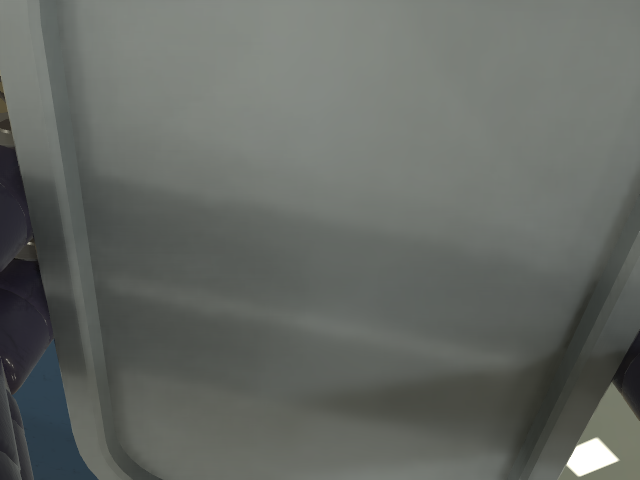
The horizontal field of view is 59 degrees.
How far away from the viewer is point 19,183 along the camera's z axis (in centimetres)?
8.8

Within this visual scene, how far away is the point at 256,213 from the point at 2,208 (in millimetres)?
38

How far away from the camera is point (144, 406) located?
117 mm

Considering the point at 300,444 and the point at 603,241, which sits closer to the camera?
the point at 603,241

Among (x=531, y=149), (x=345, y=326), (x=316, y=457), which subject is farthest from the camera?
(x=316, y=457)

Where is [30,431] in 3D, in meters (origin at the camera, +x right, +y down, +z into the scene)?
(-0.355, 0.235, 0.688)

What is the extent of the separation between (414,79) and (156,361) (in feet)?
0.237

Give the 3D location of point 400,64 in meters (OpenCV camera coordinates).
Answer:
(0.011, -0.023, 0.074)

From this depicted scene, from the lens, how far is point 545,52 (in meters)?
0.072

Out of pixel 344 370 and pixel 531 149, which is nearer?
pixel 531 149

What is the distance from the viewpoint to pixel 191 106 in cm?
8.1

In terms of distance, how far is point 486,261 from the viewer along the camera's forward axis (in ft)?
0.292

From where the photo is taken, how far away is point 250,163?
85 millimetres

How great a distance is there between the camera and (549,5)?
2.71 inches

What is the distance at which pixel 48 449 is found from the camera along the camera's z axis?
2.313ft

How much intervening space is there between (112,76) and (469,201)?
0.055 meters

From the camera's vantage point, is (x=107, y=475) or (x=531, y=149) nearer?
(x=531, y=149)

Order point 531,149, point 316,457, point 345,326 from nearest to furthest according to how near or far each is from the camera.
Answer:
point 531,149 < point 345,326 < point 316,457

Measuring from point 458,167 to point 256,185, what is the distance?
0.030 m

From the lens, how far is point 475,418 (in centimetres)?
10.8

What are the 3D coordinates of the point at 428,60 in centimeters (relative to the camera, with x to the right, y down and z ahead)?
(1.4, -2.4, 7.4)

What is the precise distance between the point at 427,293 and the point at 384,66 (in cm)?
3.8

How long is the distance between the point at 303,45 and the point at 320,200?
23mm
